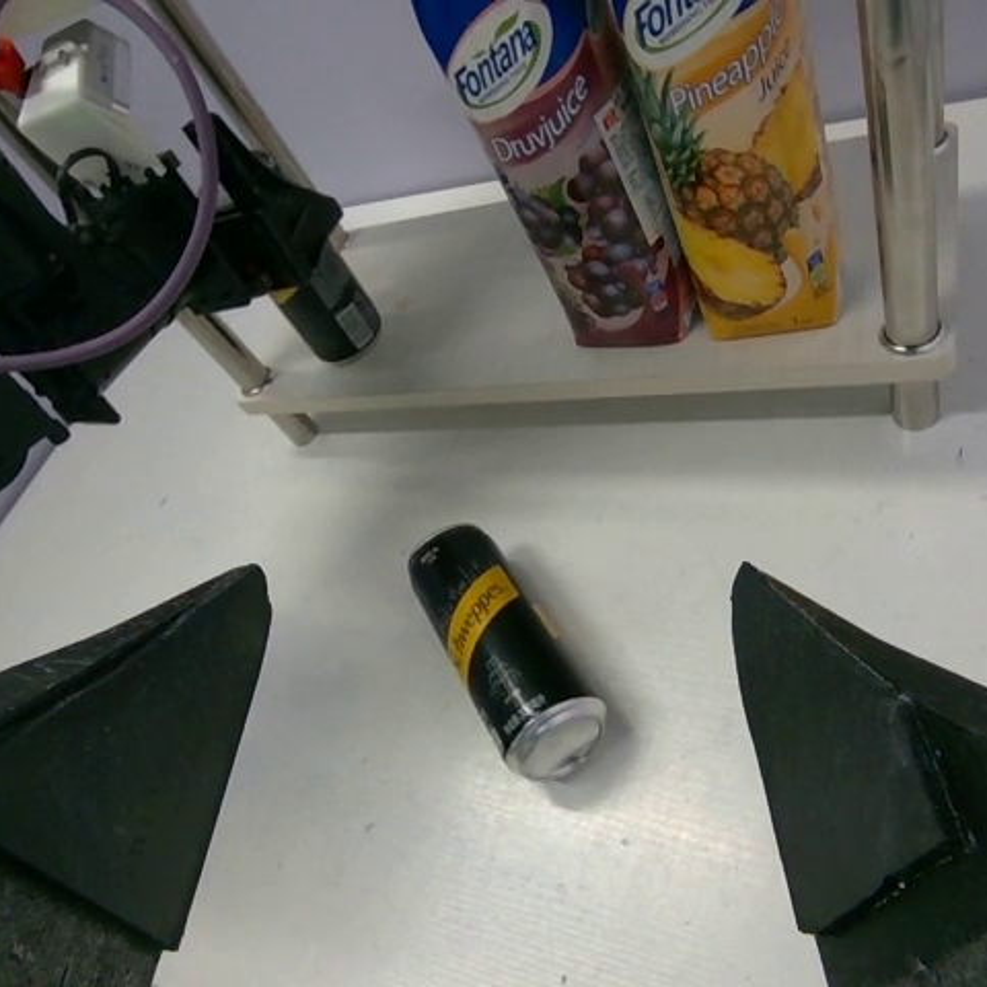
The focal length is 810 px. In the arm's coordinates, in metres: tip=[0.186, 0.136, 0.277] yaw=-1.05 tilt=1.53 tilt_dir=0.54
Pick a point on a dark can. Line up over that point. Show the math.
Dark can: pixel (541, 718)
Spot straight below the gripper: (769, 885)
Gap right in the image ≈ -0.085 m
Gap up in the image ≈ 0.068 m
Image right, in the arm's axes = (cos(yaw), sin(yaw)) = (cos(-1.05), sin(-1.05)) = (0.498, -0.867)
Image up, in the arm's axes = (-sin(yaw), cos(yaw)) = (0.867, 0.498)
Move = gap right × image right + gap up × image up = -0.085 × (0.498, -0.867) + 0.068 × (0.867, 0.498) = (0.017, 0.108) m
New position = tip + move = (0.186, 0.136) + (0.017, 0.108) = (0.203, 0.244) m
Length of the move = √(0.017² + 0.108²) = 0.109 m
Already lined up (within 0.02 m)? 0.109 ≥ 0.02, so no
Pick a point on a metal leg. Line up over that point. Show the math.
Metal leg: pixel (903, 93)
Spot straight below the gripper: (769, 885)
Gap right in the image ≈ 0.127 m
Gap up in the image ≈ 0.231 m
Image right, in the arm's axes = (cos(yaw), sin(yaw)) = (cos(-1.05), sin(-1.05)) = (0.498, -0.867)
Image up, in the arm's axes = (-sin(yaw), cos(yaw)) = (0.867, 0.498)
Move = gap right × image right + gap up × image up = 0.127 × (0.498, -0.867) + 0.231 × (0.867, 0.498) = (0.264, 0.005) m
New position = tip + move = (0.186, 0.136) + (0.264, 0.005) = (0.450, 0.141) m
Length of the move = √(0.264² + 0.005²) = 0.264 m
Already lined up (within 0.02 m)? 0.264 ≥ 0.02, so no
